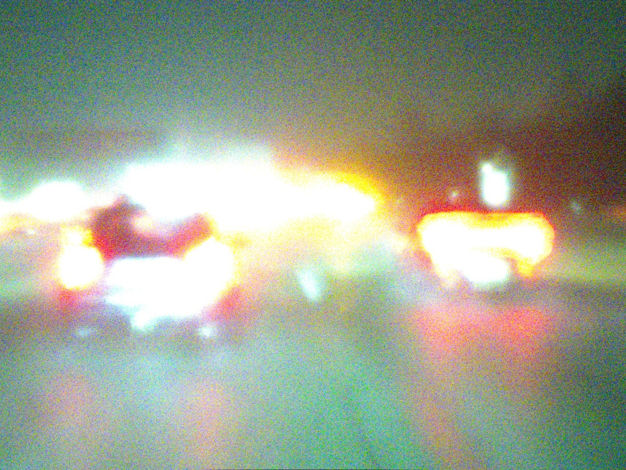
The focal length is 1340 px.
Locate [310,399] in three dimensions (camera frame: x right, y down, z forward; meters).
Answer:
(-0.02, 1.17, 9.57)

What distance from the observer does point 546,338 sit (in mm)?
13157

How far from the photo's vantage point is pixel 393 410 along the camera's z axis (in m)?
9.25

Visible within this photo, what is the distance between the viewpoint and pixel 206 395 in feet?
31.0

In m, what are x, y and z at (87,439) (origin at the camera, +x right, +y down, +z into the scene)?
(-1.35, 1.21, 8.02)

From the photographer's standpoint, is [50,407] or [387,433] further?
[50,407]

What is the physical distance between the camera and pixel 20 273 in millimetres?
11399

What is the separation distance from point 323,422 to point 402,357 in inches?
142

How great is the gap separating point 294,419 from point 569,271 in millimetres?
9468

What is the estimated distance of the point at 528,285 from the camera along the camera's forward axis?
17.5 meters

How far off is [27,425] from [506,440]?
301 centimetres

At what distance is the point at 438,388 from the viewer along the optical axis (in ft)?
34.1

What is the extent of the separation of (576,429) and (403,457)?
146 centimetres

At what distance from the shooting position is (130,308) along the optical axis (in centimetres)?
1134

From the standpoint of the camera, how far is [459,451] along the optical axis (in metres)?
7.99

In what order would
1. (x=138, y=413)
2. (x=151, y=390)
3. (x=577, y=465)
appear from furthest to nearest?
(x=151, y=390) > (x=138, y=413) > (x=577, y=465)

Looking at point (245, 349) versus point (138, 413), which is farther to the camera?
point (245, 349)

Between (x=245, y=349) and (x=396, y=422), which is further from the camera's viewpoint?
(x=245, y=349)

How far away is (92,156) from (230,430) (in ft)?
11.8

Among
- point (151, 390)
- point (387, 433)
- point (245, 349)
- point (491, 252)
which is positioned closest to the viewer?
point (387, 433)

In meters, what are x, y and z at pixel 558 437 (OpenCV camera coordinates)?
(1.51, 1.24, 8.26)

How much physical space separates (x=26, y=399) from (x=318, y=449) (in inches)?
101

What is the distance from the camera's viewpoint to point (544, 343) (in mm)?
12958
